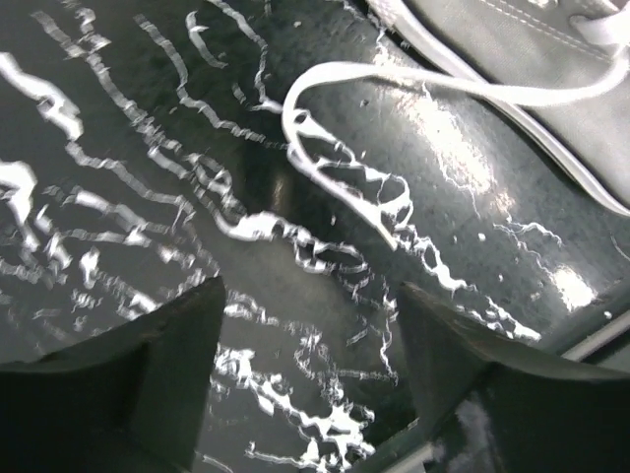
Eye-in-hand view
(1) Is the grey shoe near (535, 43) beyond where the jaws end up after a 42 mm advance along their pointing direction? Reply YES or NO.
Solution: YES.
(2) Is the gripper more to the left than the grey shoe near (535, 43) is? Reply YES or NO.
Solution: YES.
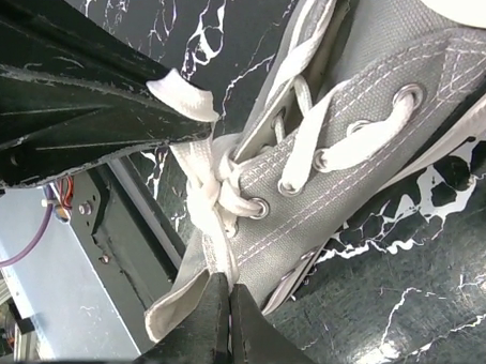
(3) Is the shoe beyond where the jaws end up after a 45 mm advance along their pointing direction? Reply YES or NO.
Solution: NO.
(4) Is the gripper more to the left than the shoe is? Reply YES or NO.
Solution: YES.
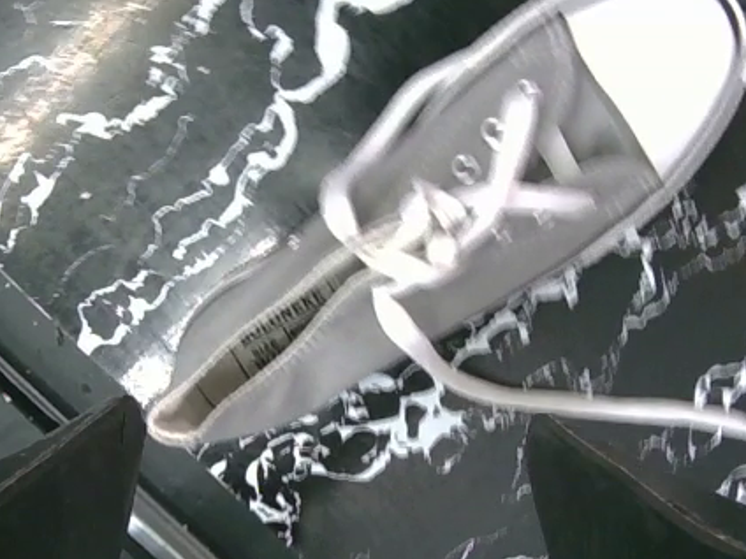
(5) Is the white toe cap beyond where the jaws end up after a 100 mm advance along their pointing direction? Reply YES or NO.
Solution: YES.
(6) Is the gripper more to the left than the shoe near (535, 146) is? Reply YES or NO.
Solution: YES.
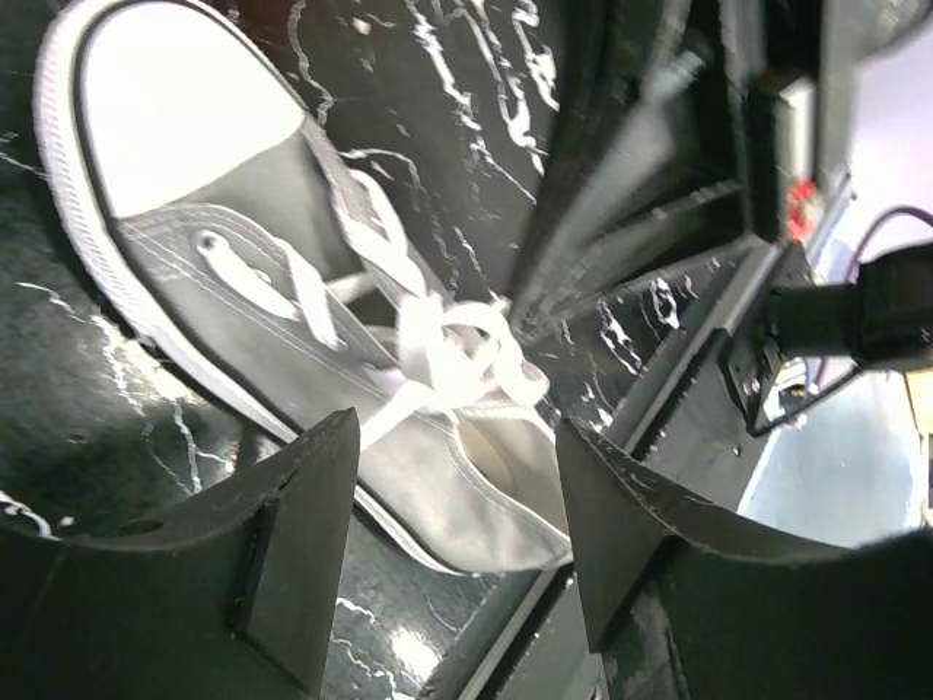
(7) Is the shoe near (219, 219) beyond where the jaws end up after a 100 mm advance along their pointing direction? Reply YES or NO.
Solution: NO.
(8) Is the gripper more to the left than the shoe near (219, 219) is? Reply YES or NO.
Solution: NO.
